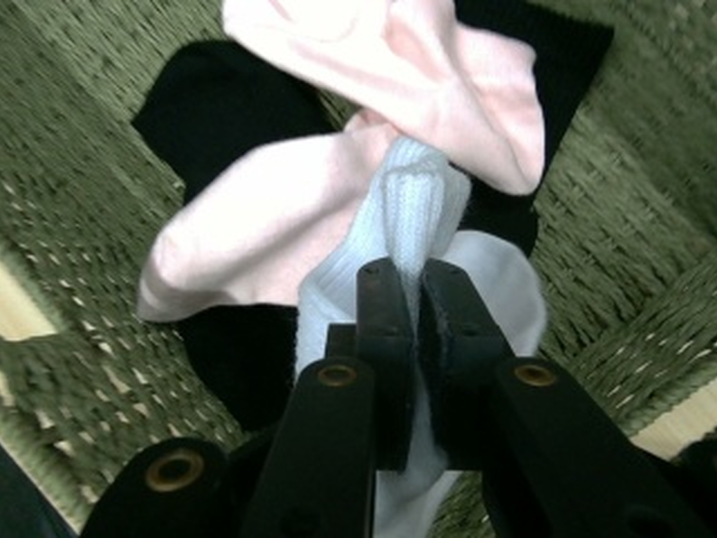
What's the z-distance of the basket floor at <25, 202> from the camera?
21.1 cm
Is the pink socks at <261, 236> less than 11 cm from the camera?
no
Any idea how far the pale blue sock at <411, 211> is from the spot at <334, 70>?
11.6 cm
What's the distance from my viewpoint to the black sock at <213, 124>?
22.1 cm
